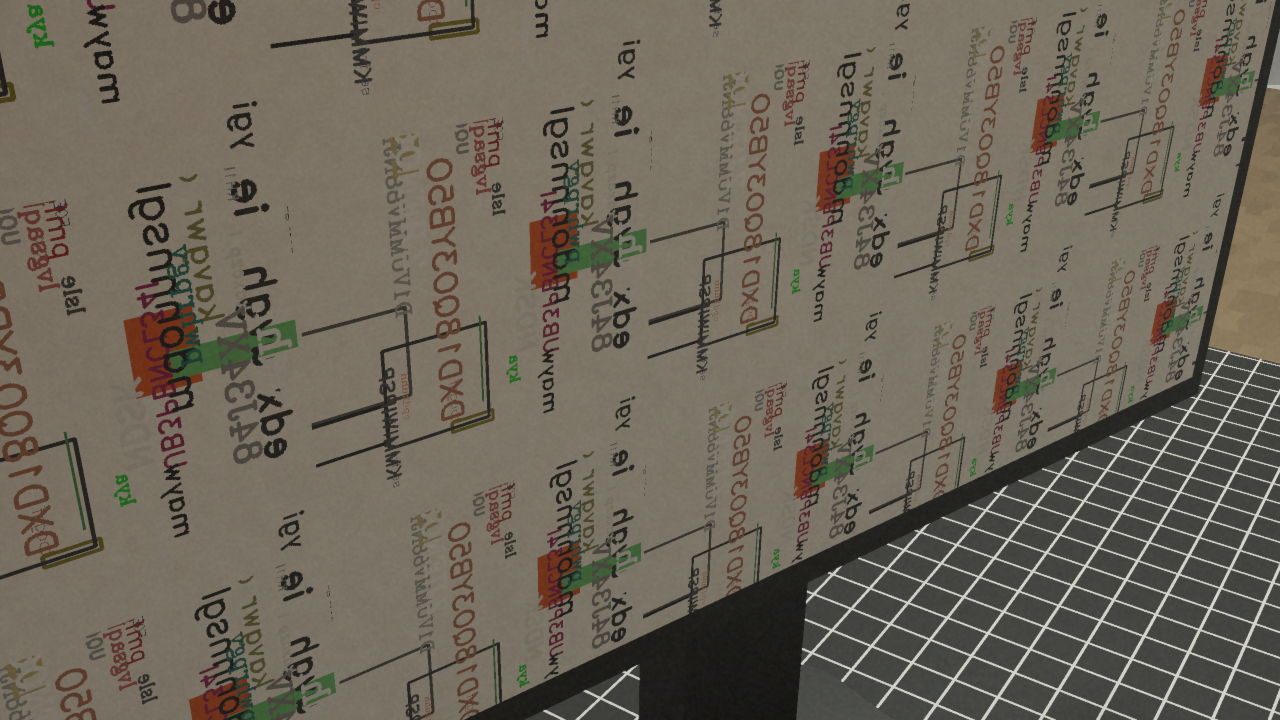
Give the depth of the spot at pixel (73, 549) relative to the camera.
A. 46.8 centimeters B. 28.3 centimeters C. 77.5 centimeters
B
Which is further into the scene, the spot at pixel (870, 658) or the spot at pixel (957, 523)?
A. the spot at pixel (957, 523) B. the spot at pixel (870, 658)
A
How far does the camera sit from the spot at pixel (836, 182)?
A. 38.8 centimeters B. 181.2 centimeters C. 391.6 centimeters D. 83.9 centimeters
A
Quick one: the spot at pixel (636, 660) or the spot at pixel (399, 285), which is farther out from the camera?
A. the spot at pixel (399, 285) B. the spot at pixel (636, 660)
B
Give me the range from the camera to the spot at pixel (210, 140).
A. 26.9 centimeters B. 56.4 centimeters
A
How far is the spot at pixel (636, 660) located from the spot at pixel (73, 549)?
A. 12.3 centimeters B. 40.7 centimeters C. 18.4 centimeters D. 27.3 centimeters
C
